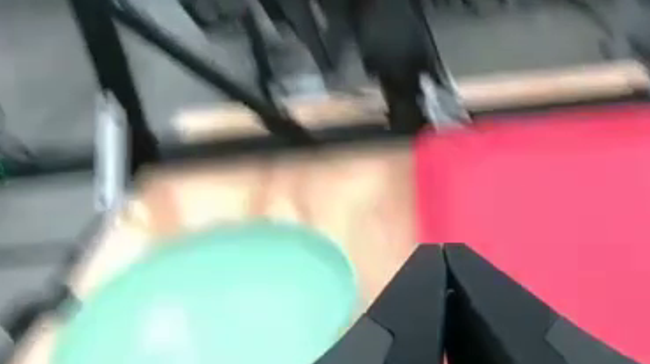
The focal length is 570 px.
Looking through the camera, point [344, 262] is about 48.2 centimeters away.
The range from the camera to point [395, 141] is 73.2 centimeters.
The straight-line distance between point [344, 262] and point [636, 37] is 295.3 centimeters.
Of the two, point [464, 30] and point [162, 174], the farther is point [464, 30].
The picture puts point [636, 37] at a depth of 281.0 centimeters.
How much farther point [122, 206] is than point [325, 313] from the camera: 23.4 centimeters.
In the real scene, point [464, 30] and point [162, 174] are separated by 309.1 centimeters, point to point.
